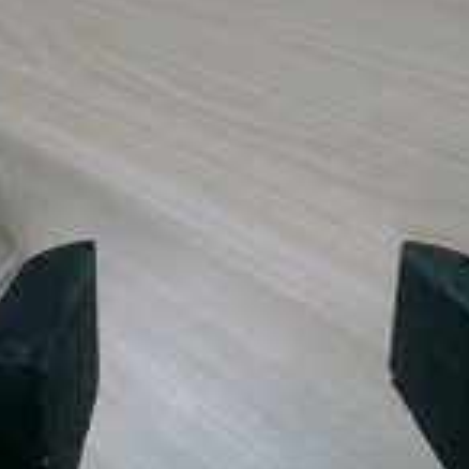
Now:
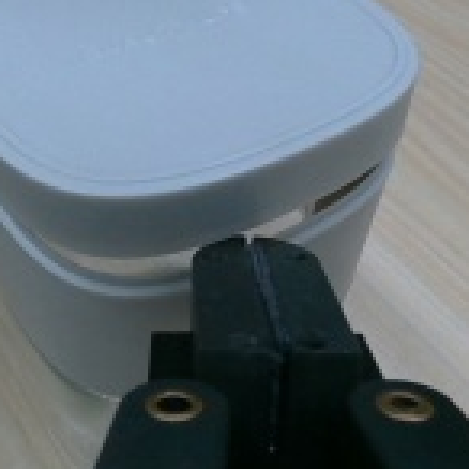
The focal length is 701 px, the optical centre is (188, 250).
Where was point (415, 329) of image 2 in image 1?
[119, 188]
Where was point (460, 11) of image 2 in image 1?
out of view
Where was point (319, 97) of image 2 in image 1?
out of view
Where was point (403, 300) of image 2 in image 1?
[108, 172]
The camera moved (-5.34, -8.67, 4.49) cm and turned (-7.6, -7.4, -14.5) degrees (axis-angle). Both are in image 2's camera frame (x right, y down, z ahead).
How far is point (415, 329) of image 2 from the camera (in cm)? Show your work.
Match in image 1: (119, 188)
Lens distortion: small
With the camera's turn undone = (119, 188) rotated by (7.6, 7.4, 14.5) degrees = (238, 90)
Parallax in y = 90 - 329 = -239 px
Pixels from centre = 90 - 250 = -160 px
Depth = (focal length · move down - pixels from centre · move ahead) / parallax = (701 · (-8.67) - (-160) · 4.49) / (-239) = (-6077.67 - (-718.4)) / (-239) = -5359.27 / (-239) = 22.4 cm
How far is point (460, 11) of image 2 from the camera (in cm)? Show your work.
Match in image 1: out of view, so can't triangulate
Estimated depth ≈ 33.6 cm
